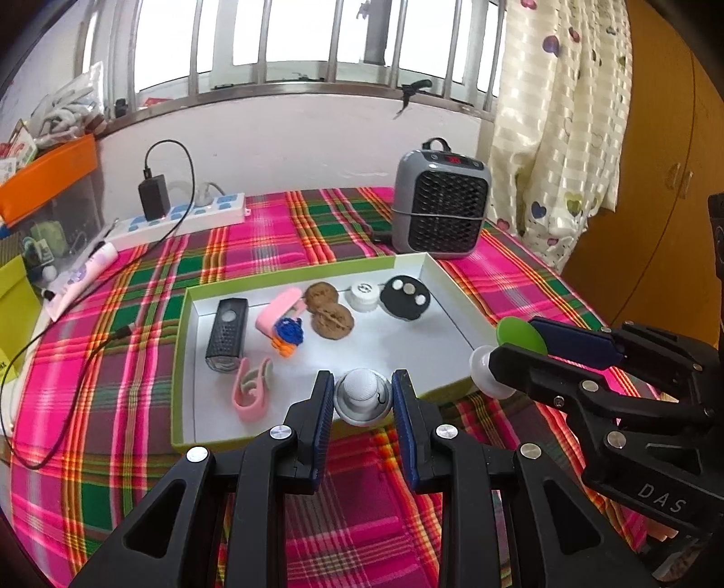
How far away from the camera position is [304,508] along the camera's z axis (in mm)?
131

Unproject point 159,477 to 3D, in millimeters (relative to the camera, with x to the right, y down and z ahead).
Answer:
(-135, 113, 123)

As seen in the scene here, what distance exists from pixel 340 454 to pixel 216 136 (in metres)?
0.556

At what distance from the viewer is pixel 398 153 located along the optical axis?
0.556 meters

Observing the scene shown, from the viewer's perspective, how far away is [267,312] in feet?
0.705

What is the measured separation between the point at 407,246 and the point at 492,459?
272mm

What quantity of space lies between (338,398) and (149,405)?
0.544 feet

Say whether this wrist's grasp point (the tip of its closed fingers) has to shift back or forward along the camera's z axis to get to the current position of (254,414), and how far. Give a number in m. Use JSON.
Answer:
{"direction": "forward", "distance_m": 0.031}

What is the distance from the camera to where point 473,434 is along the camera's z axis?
171 mm

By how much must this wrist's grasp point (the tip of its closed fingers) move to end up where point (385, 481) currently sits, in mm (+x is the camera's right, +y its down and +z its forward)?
(15, 73, 17)

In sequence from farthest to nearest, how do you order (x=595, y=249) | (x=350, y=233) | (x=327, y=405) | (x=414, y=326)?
(x=595, y=249) > (x=350, y=233) > (x=414, y=326) > (x=327, y=405)

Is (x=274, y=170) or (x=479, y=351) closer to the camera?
(x=479, y=351)

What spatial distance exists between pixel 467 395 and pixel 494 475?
14.3 cm

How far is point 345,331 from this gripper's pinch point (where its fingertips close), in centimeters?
9.1

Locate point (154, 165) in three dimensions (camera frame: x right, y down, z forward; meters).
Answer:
(-0.412, -0.282, 0.386)

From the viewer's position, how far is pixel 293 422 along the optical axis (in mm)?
84

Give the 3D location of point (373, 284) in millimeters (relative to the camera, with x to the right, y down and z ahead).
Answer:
(10, -21, 257)

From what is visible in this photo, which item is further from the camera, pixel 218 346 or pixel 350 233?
pixel 350 233

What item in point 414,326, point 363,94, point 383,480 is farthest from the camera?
point 363,94

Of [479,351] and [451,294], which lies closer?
[479,351]

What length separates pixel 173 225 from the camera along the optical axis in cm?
33.3

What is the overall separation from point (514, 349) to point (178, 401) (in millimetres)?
189

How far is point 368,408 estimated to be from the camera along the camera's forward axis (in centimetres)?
10.6

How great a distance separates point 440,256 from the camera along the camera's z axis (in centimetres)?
32.9

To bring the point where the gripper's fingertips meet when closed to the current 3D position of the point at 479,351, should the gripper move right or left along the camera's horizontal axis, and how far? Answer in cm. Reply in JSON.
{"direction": "right", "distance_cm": 6.5}

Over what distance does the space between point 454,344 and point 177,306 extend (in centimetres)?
27.1

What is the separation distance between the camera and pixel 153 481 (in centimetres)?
11.9
